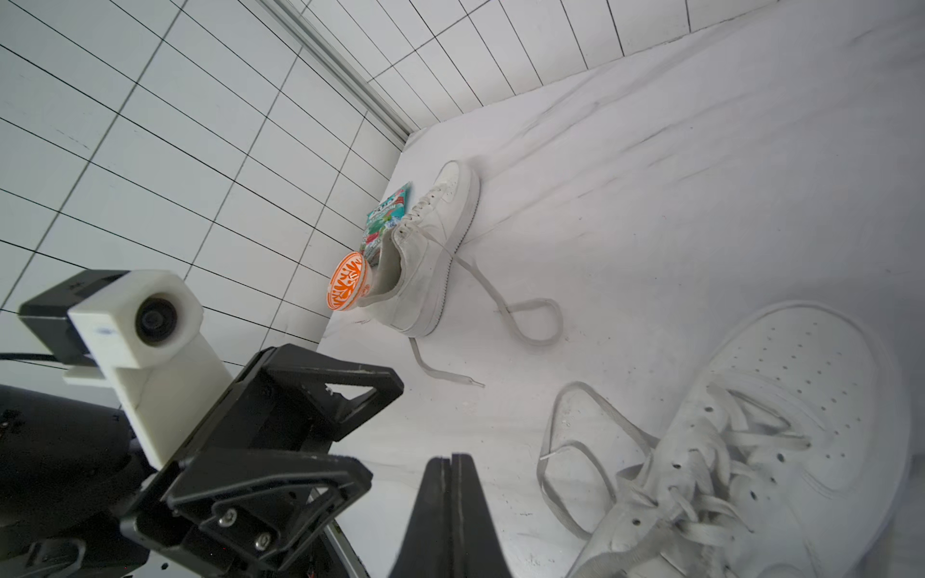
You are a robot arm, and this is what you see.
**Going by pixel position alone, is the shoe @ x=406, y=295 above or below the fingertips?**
Above

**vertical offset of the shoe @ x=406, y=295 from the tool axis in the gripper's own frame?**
11.8 cm down

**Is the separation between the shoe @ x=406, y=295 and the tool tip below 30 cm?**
No

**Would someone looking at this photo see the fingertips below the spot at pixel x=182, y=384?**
Yes

